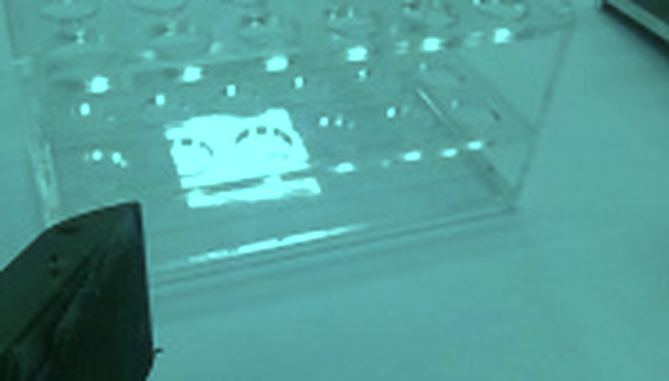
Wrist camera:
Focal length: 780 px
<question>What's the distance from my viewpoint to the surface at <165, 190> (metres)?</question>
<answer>Approximately 0.216 m.</answer>
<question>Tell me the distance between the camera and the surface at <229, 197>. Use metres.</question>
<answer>Approximately 0.242 m.</answer>
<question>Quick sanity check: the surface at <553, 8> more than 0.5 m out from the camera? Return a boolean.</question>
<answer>False</answer>
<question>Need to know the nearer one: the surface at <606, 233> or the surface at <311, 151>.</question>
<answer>The surface at <311, 151>.</answer>
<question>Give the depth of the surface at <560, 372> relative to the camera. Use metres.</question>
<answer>Approximately 0.214 m.</answer>
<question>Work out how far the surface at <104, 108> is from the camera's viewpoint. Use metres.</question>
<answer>Approximately 0.194 m.</answer>
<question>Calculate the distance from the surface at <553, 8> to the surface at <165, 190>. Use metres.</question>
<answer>Approximately 0.124 m.</answer>
